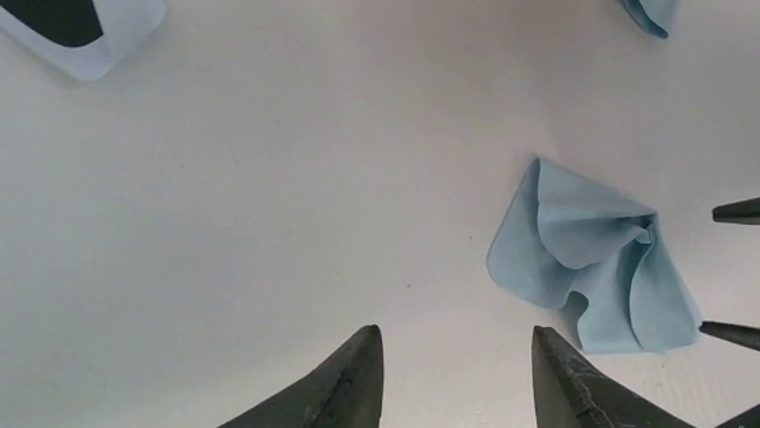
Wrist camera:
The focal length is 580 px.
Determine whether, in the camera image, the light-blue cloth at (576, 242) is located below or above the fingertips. above
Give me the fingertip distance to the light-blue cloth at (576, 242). 6.2 in
